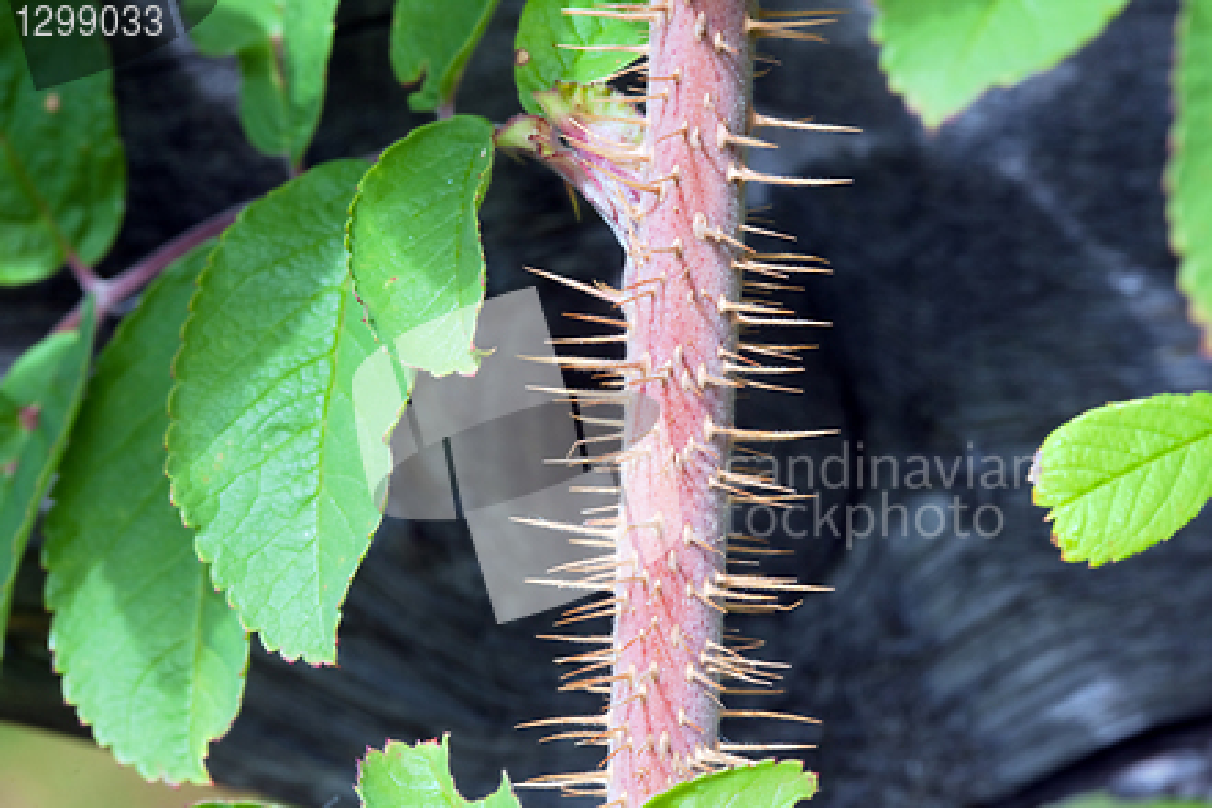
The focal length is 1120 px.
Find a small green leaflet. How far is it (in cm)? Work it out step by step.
Position in the image: (138, 562)
Endpoints: (144, 298), (155, 776)
Apparent size = √((155 − 144)² + (776 − 298)²) = 478 px
True size ≈ 3.8 cm
Distance = focal length × true size / apparent size = 1120 × 3.8 / 478 = 8.9 cm
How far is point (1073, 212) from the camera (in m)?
0.132
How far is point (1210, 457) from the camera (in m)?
0.074
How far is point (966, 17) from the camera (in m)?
0.047
